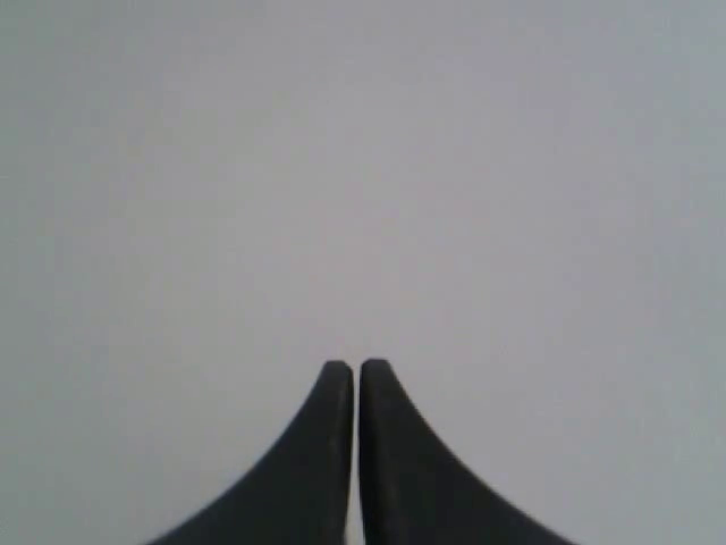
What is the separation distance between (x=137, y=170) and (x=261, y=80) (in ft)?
0.288

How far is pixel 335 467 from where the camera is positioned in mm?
77

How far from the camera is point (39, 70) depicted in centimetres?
31.9

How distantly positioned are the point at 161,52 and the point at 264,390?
0.201 meters

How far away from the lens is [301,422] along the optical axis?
0.089 m

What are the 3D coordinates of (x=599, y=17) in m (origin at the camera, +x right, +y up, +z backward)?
(0.153, 0.147, -0.362)

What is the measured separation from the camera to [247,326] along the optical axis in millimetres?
299

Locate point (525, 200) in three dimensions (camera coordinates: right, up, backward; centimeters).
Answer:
(9.7, 2.7, -33.1)

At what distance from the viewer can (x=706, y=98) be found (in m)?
0.357

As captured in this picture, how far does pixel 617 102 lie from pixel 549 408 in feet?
0.626

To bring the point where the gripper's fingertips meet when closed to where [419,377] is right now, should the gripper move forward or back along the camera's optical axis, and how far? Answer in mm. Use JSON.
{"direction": "forward", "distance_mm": 182}

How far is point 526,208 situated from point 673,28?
0.531ft

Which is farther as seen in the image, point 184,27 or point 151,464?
point 184,27

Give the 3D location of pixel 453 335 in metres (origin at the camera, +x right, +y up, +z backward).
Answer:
(0.051, -0.049, -0.309)

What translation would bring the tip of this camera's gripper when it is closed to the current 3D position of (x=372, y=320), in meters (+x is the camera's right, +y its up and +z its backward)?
(0.007, -0.009, -0.186)

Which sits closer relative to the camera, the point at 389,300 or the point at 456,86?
the point at 389,300

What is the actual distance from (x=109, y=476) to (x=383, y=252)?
0.179 metres

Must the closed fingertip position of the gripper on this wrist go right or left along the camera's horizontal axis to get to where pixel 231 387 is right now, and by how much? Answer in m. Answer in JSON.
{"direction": "left", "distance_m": 0.066}

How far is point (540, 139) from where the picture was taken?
0.340 metres

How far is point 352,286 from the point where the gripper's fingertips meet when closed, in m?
0.189

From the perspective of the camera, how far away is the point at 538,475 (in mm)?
298

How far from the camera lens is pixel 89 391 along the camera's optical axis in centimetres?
28.6

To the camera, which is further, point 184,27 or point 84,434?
point 184,27

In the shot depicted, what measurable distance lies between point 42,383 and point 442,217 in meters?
0.228

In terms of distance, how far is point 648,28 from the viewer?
0.363 metres
